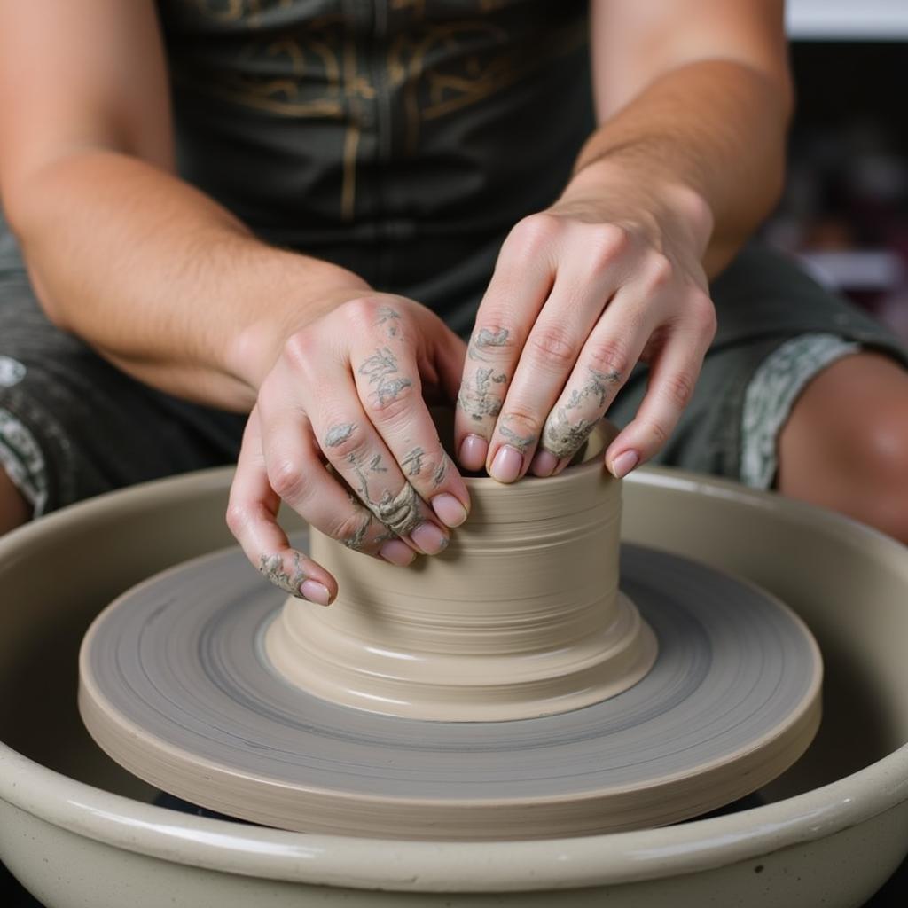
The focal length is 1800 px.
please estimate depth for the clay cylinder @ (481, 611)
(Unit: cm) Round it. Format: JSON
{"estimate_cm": 70}
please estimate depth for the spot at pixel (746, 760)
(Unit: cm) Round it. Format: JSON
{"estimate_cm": 68}
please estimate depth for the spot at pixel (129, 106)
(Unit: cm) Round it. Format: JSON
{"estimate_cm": 99}
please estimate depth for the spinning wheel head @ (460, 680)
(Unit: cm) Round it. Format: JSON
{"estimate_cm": 71}
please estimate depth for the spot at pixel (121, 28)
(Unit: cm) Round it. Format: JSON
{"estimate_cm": 98}
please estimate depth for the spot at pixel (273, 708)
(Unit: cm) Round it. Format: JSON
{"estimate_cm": 71}
